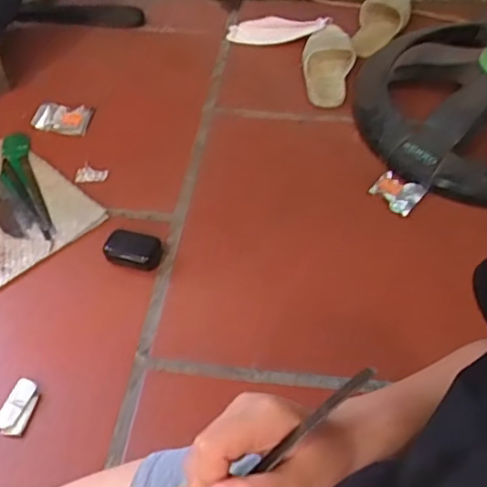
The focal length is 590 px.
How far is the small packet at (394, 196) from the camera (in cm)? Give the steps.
Opposite edges: (380, 176), (416, 206)
Physical size ≈ 7.2 cm
Apparent size = sqrt((416 - 380)^2 + (206 - 176)^2) = 47 px
Distance = focal length * physical size / apparent size = 590 * 7.2 / 47 = 90.4 cm
